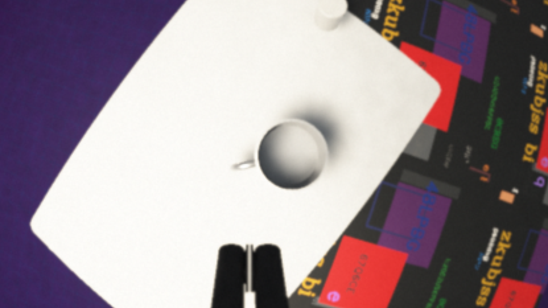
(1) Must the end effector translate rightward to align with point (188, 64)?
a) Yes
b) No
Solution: b)
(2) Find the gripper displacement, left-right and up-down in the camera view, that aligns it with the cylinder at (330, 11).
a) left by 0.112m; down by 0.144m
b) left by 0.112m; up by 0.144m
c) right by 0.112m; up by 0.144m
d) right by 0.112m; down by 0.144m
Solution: c)
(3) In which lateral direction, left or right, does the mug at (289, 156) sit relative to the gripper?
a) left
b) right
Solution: b)
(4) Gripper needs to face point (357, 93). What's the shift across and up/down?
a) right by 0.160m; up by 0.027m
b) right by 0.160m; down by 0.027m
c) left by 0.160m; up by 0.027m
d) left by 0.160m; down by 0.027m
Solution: a)
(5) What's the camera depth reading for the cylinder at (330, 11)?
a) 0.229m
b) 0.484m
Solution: b)
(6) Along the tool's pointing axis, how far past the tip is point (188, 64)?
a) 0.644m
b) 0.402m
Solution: b)
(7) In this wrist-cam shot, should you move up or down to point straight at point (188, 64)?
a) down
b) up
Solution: b)
